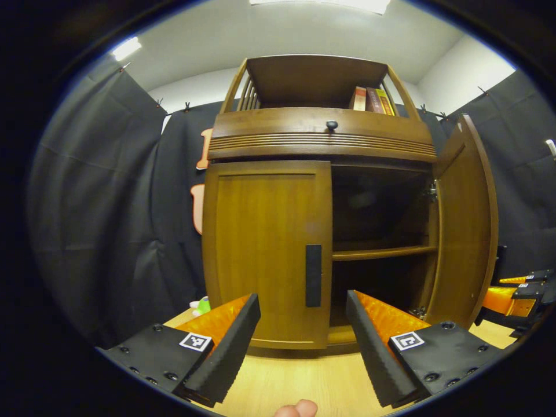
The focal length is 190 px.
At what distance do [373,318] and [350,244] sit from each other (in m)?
0.673

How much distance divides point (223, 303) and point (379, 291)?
2.155 ft

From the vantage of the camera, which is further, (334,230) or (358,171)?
(334,230)

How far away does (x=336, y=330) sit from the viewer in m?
0.415

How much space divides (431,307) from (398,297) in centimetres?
21.0

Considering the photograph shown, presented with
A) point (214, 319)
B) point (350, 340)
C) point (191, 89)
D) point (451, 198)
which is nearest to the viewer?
point (214, 319)

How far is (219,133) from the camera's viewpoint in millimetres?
412

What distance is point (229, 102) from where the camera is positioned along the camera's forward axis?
0.476 m

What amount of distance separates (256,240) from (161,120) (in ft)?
4.157

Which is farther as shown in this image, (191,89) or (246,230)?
(191,89)

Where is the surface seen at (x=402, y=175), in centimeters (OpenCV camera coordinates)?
(35.1, -10.9, 43.3)

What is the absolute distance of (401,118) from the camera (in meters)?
0.356

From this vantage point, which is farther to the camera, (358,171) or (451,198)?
(358,171)

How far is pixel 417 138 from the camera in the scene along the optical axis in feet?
1.124

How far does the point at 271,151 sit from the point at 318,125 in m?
0.134

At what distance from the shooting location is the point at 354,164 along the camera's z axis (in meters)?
0.383

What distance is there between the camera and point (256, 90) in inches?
29.46

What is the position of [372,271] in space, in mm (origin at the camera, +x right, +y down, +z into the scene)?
(406, 317, 688)

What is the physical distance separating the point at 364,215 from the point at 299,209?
46.1 cm

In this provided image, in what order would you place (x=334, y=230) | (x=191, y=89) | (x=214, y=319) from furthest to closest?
(x=191, y=89) → (x=334, y=230) → (x=214, y=319)

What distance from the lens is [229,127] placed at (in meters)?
0.413

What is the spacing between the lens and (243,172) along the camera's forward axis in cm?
39.9

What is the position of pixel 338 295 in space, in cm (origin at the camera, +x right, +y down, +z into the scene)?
(25.8, 44.1, 70.6)
